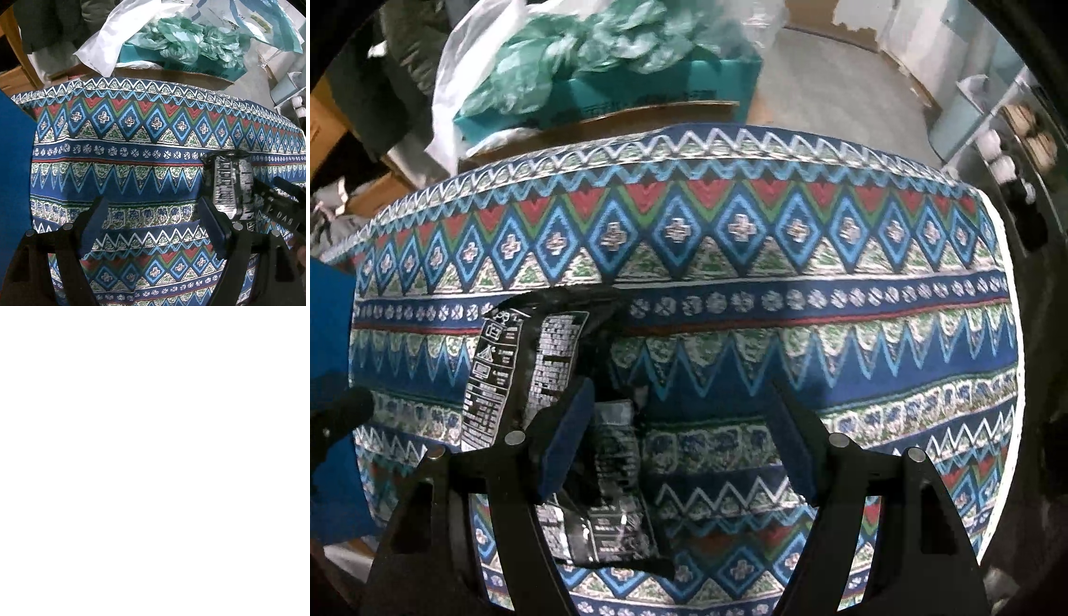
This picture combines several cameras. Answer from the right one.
How far off is the patterned tablecloth @ (784, 332) from whoever took this picture?
(1) 11.3 in (2) 3.2 in (3) 6.0 in (4) 21.2 in
3

Would you say the black snack packet @ (532, 379) lies more than 7 in from where the camera is?
(1) Yes (2) No
2

please estimate depth for the spot at pixel (781, 87)
(1) 26.9 in (2) 6.1 in (3) 12.8 in
1

From the camera, how far is the spot at pixel (721, 321)?
(1) 34.4 in (2) 10.9 in (3) 6.1 in (4) 19.3 in
3

Give me the range from the camera to the spot at pixel (445, 315).
(1) 6.2 in (2) 3.7 in (3) 1.3 in (4) 2.2 in
1

At what distance from the camera does the spot at pixel (761, 225) appear?
(1) 6.2 in (2) 3.9 in
1

i need the depth for the spot at pixel (778, 467)
(1) 5.4 in (2) 9.7 in
1

